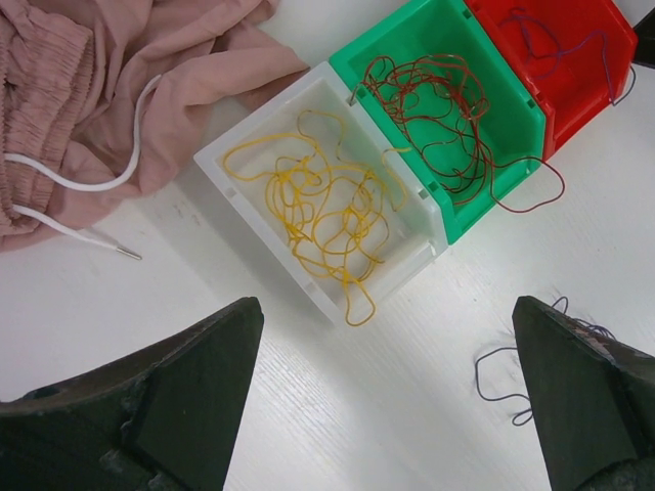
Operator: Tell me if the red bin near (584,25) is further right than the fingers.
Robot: Yes
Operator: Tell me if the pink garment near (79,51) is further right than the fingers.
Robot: No
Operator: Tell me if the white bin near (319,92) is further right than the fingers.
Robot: No
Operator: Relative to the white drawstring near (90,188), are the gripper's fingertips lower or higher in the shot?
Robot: Lower
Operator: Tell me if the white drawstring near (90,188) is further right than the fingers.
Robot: No
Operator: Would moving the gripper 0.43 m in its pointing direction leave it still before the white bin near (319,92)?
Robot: No
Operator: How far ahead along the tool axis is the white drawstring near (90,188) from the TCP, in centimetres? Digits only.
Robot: 15.1
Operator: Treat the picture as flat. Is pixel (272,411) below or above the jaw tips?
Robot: Below
